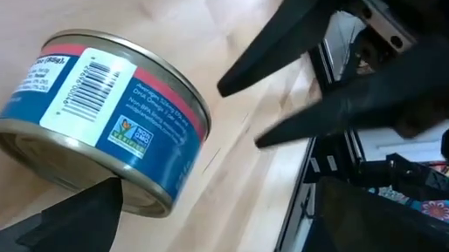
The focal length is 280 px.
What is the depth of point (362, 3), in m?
0.137
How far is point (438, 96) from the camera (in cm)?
10.5
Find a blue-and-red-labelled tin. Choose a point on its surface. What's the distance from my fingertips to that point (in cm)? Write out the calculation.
Where the fingertips would meet: at (222, 189), depth ≈ 11.0 cm
Blue-and-red-labelled tin: at (103, 118), depth ≈ 9.1 cm
Forward = object depth - fingertip depth = 9.1 - 11.0 = -1.9 cm
Right of the fingertips ≈ -4.0 cm
Down from the fingertips ≈ -2.6 cm
Total distance = √(forward² + right² + down²) = √((-1.9)² + (-4.0)² + (-2.6)²) = 5.1 cm
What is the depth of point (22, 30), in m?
0.145
